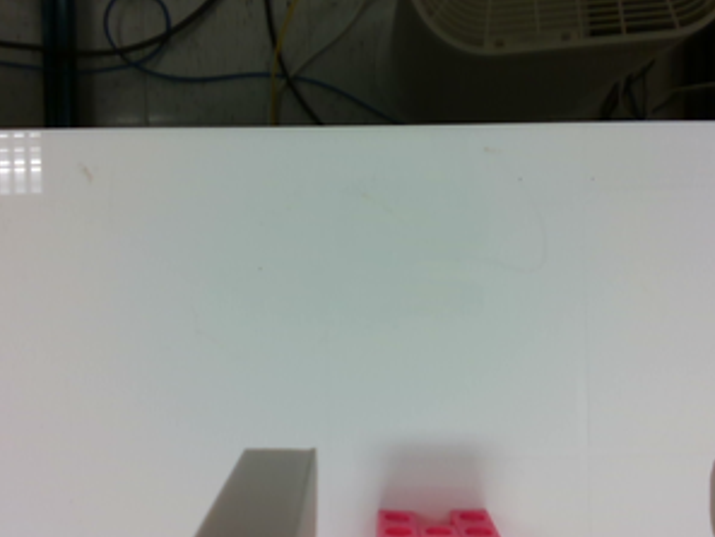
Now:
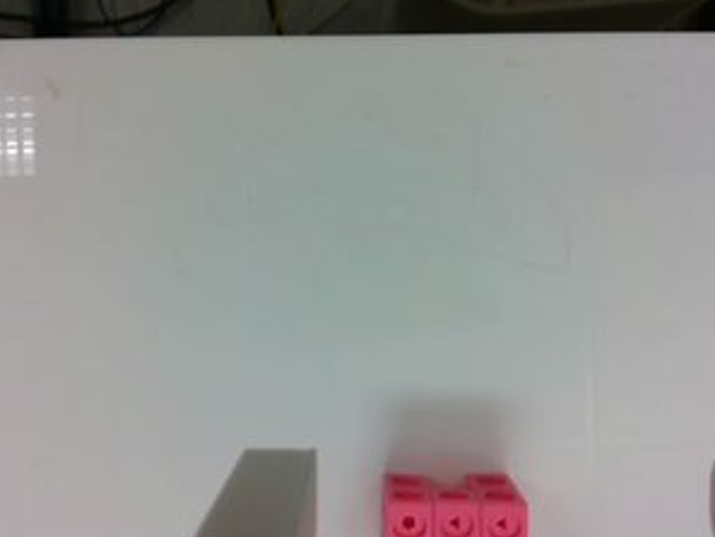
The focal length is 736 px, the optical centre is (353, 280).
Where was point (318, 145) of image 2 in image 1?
[319, 221]
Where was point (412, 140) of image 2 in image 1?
[401, 216]
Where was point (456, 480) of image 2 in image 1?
[441, 515]
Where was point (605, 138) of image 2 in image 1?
[570, 214]
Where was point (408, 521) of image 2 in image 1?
out of view
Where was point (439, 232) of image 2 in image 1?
[425, 296]
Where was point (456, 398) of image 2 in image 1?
[441, 443]
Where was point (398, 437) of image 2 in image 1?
[390, 477]
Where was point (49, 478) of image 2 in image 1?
[82, 514]
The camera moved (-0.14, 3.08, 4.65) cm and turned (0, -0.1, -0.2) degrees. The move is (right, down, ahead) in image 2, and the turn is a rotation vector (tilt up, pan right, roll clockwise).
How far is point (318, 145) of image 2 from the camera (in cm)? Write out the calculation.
Same point in image 1: (319, 221)
Lens distortion: small
Without the rotation = (319, 221) rotated by (0, 0.1, 0.2) degrees = (320, 221)
Shift in y = 221 - 145 = 76 px
Pixels from centre = 221 - 280 = -59 px
Depth = (focal length × move down - pixels from centre × move ahead) / shift = (736 × 3.08 - (-59) × 4.65) / 76 = (2266.88 - (-274.35)) / 76 = 2541.23 / 76 = 33.4 cm
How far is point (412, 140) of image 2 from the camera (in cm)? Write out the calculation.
Same point in image 1: (401, 216)
Lens distortion: small
Without the rotation = (401, 216) rotated by (0, 0.1, 0.2) degrees = (403, 216)
Shift in y = 216 - 140 = 76 px
Pixels from centre = 216 - 280 = -64 px
Depth = (focal length × move down - pixels from centre × move ahead) / shift = (736 × 3.08 - (-64) × 4.65) / 76 = (2266.88 - (-297.6)) / 76 = 2564.48 / 76 = 33.7 cm
